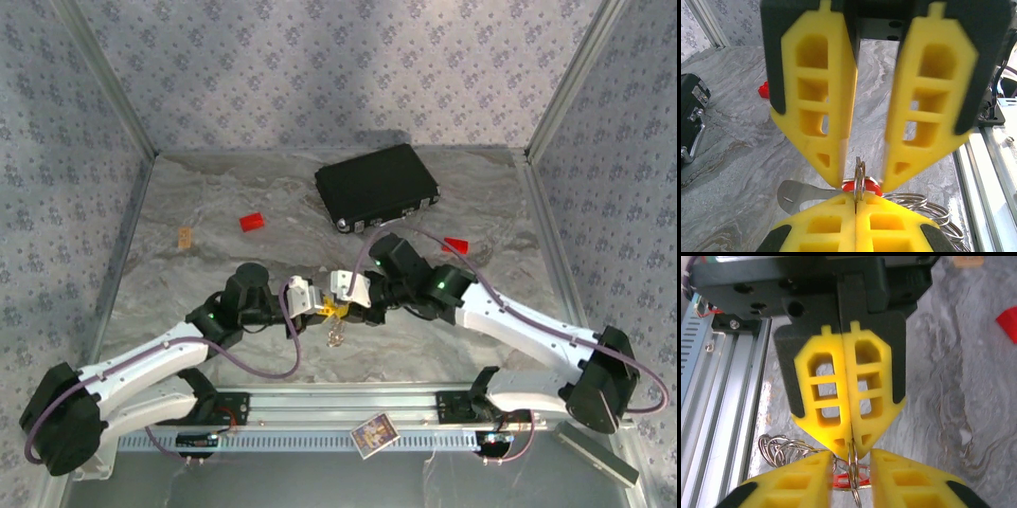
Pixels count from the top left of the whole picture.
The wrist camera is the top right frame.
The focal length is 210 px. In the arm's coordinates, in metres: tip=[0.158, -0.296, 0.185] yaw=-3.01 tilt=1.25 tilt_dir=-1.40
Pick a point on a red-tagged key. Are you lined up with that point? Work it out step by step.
Red-tagged key: pixel (862, 185)
Going straight down, the gripper lands at: (854, 203)
Gap right in the picture ≈ 0.005 m
Gap up in the picture ≈ 0.002 m
Picture right, in the arm's axes = (cos(yaw), sin(yaw)) = (cos(-3.01), sin(-3.01)) = (-0.991, -0.131)
Picture up, in the arm's axes = (-sin(yaw), cos(yaw)) = (0.131, -0.991)
Move = gap right · picture right + gap up · picture up = 0.005 · (-0.991, -0.131) + 0.002 · (0.131, -0.991) = (-0.005, -0.003) m
New position = tip + move = (0.158, -0.296) + (-0.005, -0.003) = (0.153, -0.299) m
Distance to move = √((-0.005)² + (-0.003)²) = 0.006 m
Lined up (within 0.02 m)? 0.006 < 0.02, so yes
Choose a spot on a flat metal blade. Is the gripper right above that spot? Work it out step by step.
Flat metal blade: pixel (799, 194)
Going straight down, the gripper lands at: (854, 203)
Gap right in the picture ≈ -0.094 m
Gap up in the picture ≈ 0.092 m
Picture right, in the arm's axes = (cos(yaw), sin(yaw)) = (cos(-3.01), sin(-3.01)) = (-0.991, -0.131)
Picture up, in the arm's axes = (-sin(yaw), cos(yaw)) = (0.131, -0.991)
Move = gap right · picture right + gap up · picture up = -0.094 · (-0.991, -0.131) + 0.092 · (0.131, -0.991) = (0.105, -0.079) m
New position = tip + move = (0.158, -0.296) + (0.105, -0.079) = (0.263, -0.375) m
Distance to move = √(0.105² + (-0.079)²) = 0.131 m
Lined up (within 0.02 m)? 0.131 ≥ 0.02, so no
